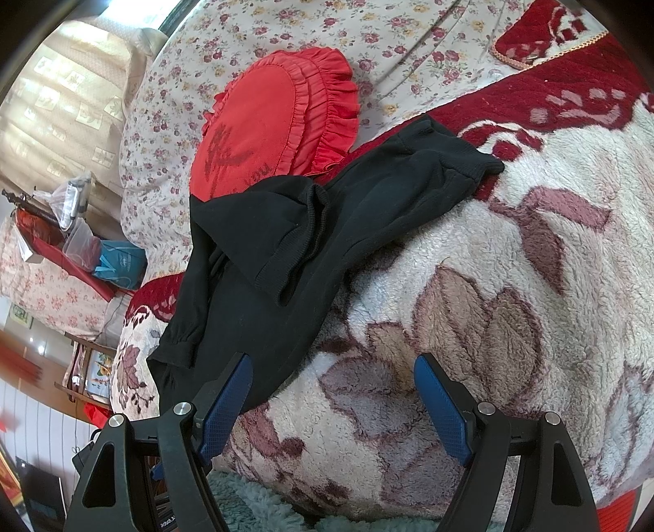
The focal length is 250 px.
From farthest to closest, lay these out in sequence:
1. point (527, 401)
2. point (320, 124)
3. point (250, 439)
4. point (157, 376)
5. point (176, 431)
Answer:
point (157, 376)
point (320, 124)
point (250, 439)
point (527, 401)
point (176, 431)

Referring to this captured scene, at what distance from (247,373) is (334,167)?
0.26 m

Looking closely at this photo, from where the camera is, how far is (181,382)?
298 millimetres

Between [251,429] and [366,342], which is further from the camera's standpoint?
[251,429]

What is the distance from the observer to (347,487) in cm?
11.7

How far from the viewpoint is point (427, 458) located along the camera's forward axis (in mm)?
92

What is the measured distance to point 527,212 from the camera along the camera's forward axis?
4.11 inches

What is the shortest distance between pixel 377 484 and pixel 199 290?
0.32 meters

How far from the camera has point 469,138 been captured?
0.15 m

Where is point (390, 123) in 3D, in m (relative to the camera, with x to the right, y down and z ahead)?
(0.096, -0.220, 0.336)

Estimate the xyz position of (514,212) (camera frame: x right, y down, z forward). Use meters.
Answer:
(0.105, -0.033, 0.112)

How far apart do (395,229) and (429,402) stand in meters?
0.10

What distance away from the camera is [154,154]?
22.40 inches

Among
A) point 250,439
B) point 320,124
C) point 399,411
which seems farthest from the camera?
point 320,124

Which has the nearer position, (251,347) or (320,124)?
(251,347)

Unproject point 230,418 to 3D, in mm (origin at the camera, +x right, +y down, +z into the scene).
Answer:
(-37, 57, 78)

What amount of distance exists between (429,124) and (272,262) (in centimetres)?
18.3

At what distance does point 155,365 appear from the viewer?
0.35 metres

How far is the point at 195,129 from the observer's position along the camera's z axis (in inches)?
20.19

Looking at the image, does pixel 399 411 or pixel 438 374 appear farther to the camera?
pixel 399 411

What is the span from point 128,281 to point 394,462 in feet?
4.31

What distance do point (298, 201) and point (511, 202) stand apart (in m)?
0.18

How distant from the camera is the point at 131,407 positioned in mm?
408
